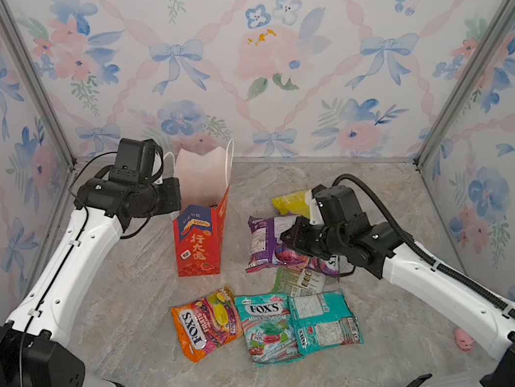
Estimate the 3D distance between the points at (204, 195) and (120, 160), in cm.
43.0
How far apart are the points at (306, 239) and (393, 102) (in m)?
0.630
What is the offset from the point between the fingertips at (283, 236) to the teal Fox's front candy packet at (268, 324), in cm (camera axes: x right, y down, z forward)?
-2.9, 20.6, 2.9
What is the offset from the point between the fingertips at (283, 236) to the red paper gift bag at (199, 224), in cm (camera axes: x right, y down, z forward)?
-18.7, -2.8, -0.8
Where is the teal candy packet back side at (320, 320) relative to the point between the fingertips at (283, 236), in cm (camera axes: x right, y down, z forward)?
9.2, 19.9, 3.5
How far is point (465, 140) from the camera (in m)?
1.057
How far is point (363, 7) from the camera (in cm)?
90.2
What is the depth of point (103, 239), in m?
0.500
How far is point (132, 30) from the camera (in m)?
0.942
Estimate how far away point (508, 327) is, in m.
0.438
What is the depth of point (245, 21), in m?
0.926
